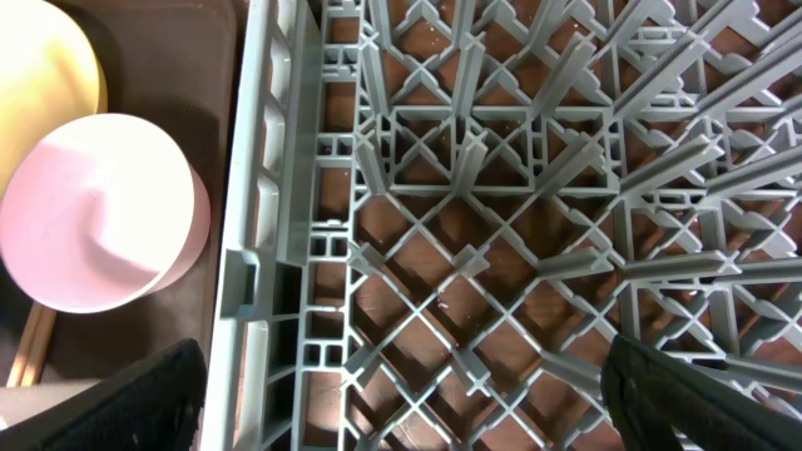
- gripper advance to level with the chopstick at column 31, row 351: 5.3 inches
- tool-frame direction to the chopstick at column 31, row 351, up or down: down
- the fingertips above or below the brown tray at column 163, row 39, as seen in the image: below
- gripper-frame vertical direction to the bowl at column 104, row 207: down
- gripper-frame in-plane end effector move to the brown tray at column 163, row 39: 7.2 inches left; 2.8 inches up
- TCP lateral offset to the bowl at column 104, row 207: 8.1 inches left
